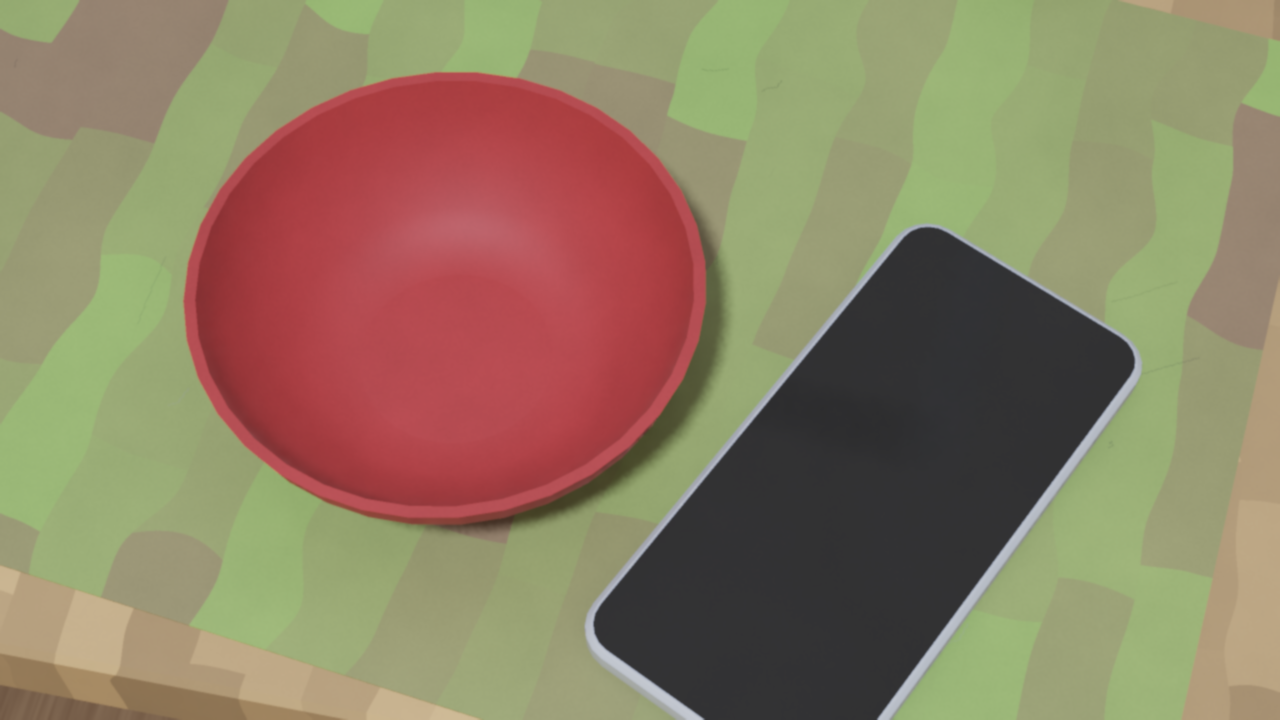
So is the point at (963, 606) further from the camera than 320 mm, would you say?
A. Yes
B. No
A
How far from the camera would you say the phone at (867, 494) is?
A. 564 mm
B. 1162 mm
A
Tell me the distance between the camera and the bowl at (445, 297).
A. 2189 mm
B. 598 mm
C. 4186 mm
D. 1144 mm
B
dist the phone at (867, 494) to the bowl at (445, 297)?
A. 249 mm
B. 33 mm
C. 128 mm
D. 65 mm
C
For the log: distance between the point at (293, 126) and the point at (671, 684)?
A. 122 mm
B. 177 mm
B
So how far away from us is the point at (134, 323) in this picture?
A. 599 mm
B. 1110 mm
A
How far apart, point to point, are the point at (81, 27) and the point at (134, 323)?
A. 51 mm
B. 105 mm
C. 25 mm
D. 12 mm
B
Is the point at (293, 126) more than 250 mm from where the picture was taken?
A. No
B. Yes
B
